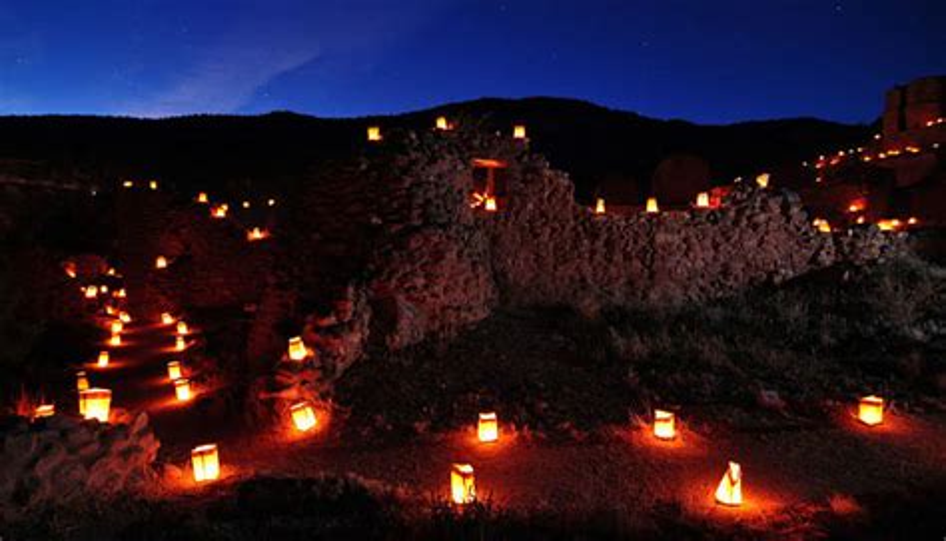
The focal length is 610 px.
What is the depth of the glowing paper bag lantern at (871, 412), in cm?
687.9
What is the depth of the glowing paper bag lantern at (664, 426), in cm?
657.4
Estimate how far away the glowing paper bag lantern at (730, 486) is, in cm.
515.6
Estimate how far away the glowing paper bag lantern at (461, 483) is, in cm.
519.1
